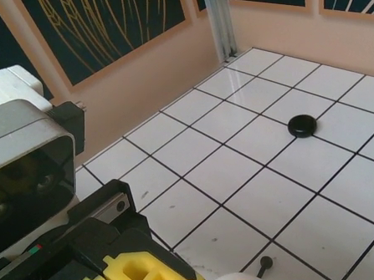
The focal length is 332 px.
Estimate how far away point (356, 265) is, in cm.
38.9
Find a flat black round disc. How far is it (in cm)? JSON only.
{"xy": [304, 126], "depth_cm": 55.5}
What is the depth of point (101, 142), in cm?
70.4
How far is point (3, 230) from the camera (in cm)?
10.9
